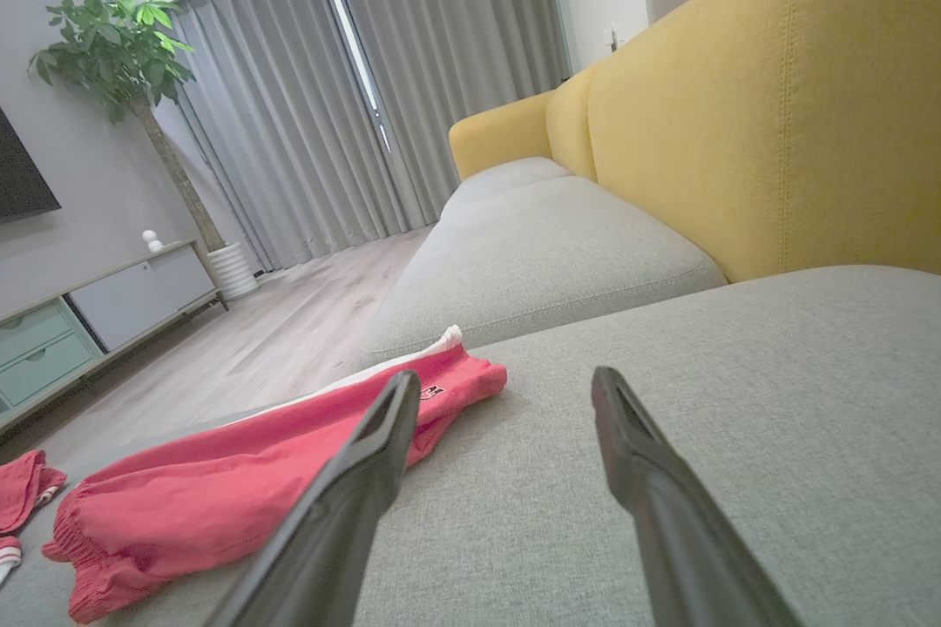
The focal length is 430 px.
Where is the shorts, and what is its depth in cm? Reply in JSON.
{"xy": [230, 487], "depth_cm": 26.1}
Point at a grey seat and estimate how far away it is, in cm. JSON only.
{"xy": [812, 419], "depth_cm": 23.2}
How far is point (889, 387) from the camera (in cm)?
24.0
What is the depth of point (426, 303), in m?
0.664
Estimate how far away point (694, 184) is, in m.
0.663
